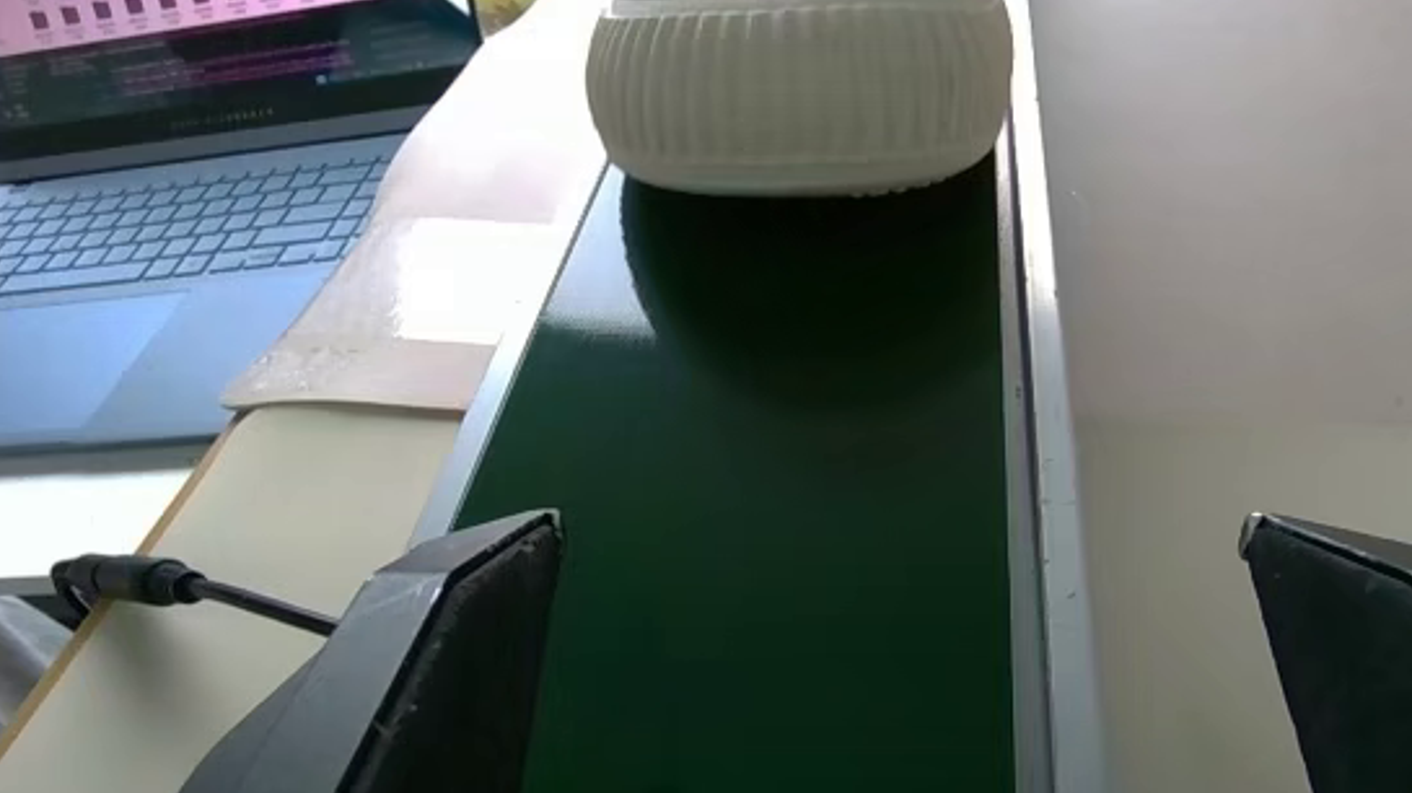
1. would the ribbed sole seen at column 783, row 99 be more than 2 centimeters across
yes
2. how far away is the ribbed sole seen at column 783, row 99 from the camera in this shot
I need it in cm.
17.7 centimeters
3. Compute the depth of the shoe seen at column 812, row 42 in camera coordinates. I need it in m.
0.173 meters
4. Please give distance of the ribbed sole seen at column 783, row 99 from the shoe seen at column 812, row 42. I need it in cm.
1.0 centimeters
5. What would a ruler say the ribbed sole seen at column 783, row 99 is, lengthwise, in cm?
7.5 centimeters
